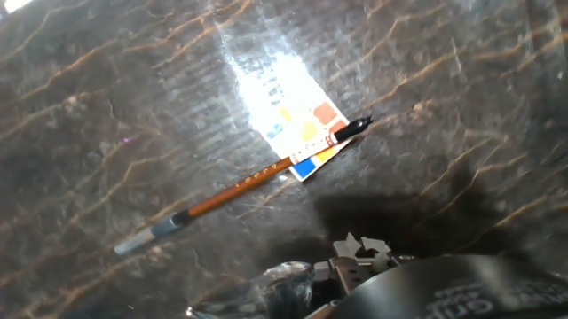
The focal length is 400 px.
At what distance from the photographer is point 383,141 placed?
1.138ft

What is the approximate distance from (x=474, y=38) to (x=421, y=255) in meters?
0.191

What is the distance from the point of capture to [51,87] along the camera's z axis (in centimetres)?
34.8

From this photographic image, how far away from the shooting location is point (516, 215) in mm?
348

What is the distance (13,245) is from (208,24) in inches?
10.15

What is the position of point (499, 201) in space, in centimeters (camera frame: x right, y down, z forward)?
(18.0, 3.4, 34.7)

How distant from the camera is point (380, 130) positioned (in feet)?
1.137

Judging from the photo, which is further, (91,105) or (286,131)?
(91,105)

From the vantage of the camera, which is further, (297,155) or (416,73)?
(416,73)

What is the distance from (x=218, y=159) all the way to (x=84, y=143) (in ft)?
0.382

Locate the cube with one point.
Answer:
(297, 124)

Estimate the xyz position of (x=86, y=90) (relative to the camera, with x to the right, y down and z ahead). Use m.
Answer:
(-0.175, -0.062, 0.348)

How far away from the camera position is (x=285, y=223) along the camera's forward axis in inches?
13.77

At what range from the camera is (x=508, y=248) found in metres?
0.349

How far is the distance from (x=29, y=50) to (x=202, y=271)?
243 mm

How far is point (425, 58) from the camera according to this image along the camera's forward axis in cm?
34.4

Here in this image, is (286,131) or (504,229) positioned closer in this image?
(286,131)

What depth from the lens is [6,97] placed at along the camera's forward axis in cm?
34.8
